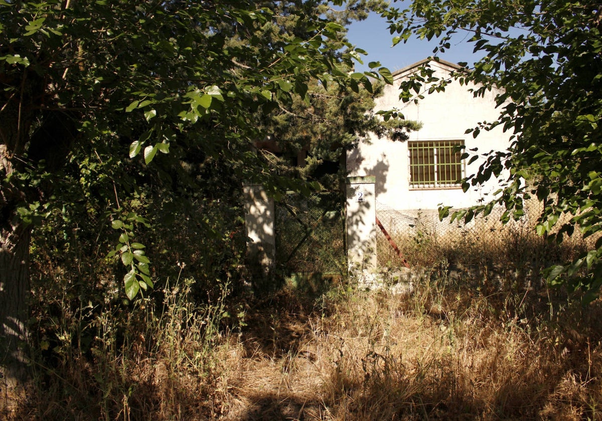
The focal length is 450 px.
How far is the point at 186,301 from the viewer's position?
3863mm

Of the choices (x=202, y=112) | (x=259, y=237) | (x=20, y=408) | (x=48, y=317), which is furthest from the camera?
(x=259, y=237)

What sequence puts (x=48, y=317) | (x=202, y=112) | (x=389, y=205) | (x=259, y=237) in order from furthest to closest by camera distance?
(x=389, y=205) → (x=259, y=237) → (x=48, y=317) → (x=202, y=112)

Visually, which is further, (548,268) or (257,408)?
(257,408)

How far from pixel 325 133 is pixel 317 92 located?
66 cm

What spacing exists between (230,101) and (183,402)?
2.22 meters

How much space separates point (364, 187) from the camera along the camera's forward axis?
5988 mm

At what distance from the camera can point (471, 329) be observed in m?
4.11

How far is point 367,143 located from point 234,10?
6.00m

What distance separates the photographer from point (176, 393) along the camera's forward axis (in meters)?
3.30

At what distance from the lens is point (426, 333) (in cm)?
412

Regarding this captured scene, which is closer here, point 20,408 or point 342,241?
point 20,408

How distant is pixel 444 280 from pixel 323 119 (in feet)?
11.2

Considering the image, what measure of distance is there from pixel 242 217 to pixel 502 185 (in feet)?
11.3

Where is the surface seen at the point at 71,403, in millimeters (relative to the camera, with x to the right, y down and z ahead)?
(-1609, 1352, 3127)

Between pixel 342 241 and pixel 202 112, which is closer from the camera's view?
pixel 202 112

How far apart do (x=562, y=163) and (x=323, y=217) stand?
3533 millimetres

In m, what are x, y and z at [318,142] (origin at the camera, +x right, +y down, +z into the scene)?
(0.29, -1.11, 7.25)

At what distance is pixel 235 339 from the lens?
14.6ft

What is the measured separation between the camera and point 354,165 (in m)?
10.8

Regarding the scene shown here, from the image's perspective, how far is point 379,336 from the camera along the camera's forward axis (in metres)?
4.20

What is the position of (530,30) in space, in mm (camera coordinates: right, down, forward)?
(1906, -1497, 3703)

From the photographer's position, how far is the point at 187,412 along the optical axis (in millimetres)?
3299
